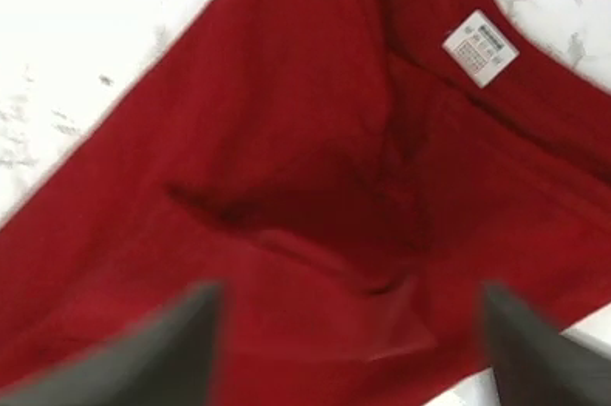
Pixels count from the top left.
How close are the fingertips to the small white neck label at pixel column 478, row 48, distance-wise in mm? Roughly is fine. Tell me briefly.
About 148 mm straight-line.

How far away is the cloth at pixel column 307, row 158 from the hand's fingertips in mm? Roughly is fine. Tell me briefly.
About 150 mm straight-line.

